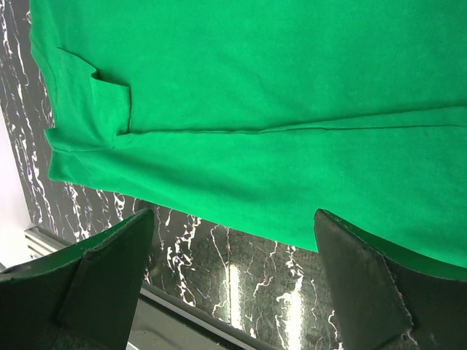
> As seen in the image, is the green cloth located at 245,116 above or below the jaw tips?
The green cloth located at 245,116 appears above the jaw tips in the image.
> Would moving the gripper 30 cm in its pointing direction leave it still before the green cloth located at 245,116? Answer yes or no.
No
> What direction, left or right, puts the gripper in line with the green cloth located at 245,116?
That's right.
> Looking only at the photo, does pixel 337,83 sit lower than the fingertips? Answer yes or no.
No.
